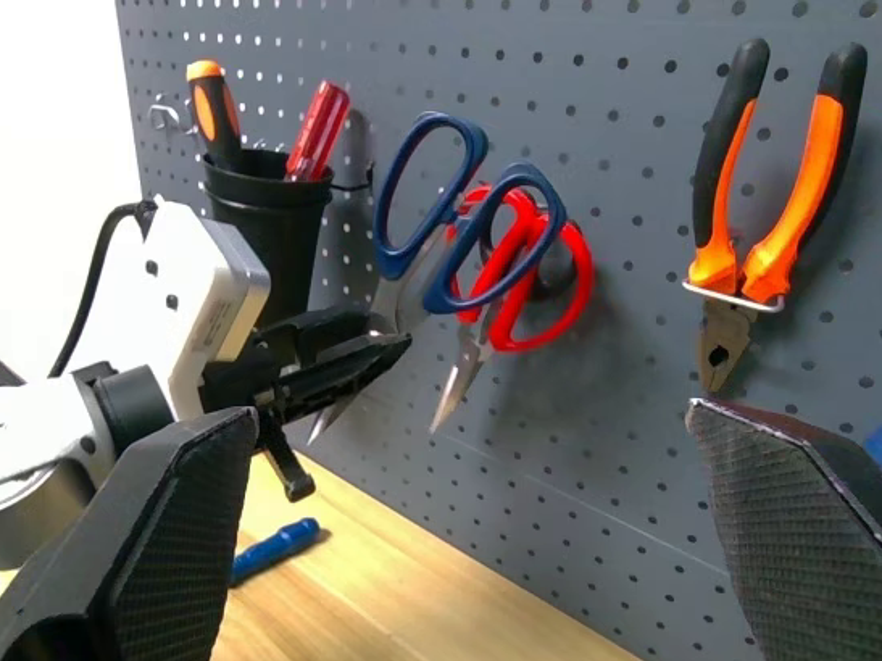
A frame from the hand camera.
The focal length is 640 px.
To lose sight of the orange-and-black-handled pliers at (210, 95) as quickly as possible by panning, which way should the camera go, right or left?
right
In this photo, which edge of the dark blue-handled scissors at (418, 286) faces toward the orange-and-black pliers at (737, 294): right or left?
right
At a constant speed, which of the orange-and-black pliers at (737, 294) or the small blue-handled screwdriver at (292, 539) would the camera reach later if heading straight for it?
the small blue-handled screwdriver
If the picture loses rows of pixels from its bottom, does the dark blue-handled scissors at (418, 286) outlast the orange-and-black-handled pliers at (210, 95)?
no
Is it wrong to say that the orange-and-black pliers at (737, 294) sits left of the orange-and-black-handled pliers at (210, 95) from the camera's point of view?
yes
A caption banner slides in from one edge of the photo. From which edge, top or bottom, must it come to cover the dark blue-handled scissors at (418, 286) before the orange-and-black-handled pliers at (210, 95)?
bottom
